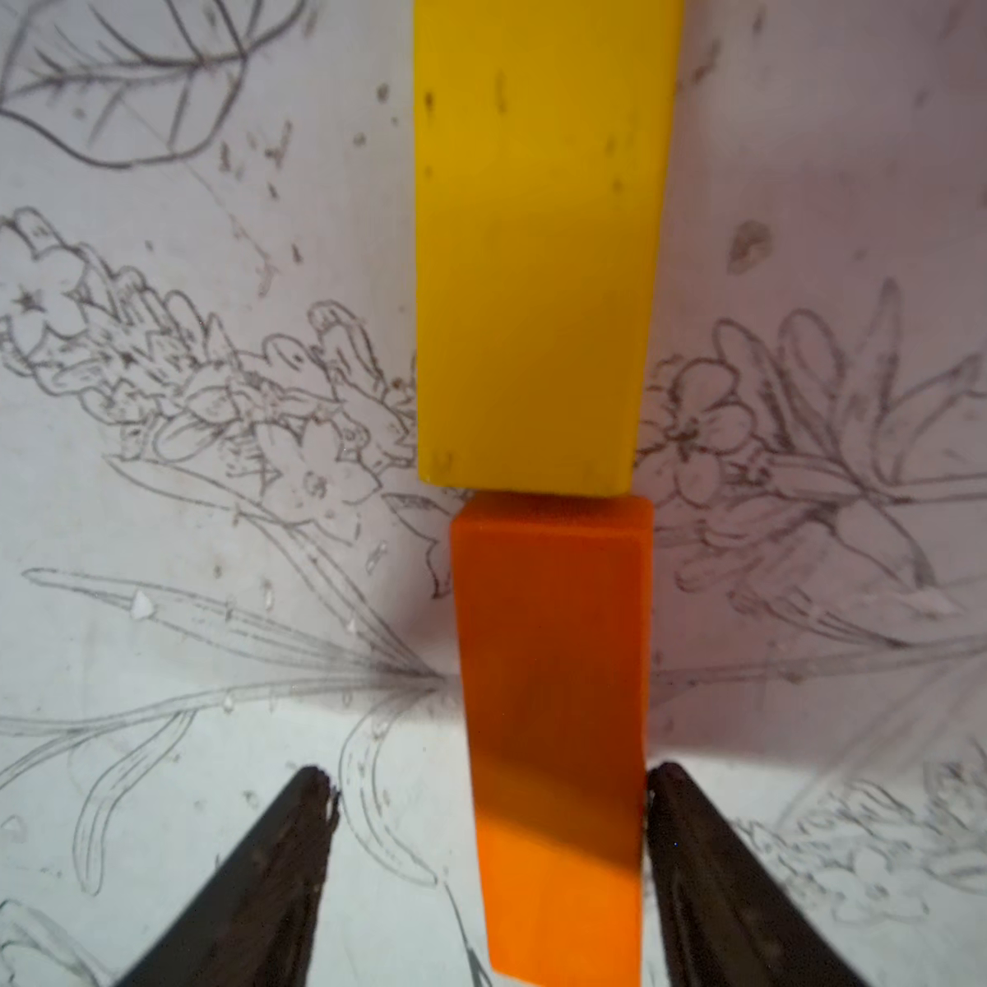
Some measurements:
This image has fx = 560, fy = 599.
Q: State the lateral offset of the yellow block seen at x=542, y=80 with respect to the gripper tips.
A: 0.5cm to the right
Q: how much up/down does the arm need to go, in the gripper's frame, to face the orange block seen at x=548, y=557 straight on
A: 4.6cm up
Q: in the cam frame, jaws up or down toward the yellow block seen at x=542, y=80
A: up
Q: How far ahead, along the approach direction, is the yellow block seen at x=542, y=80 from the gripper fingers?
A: 1.0cm
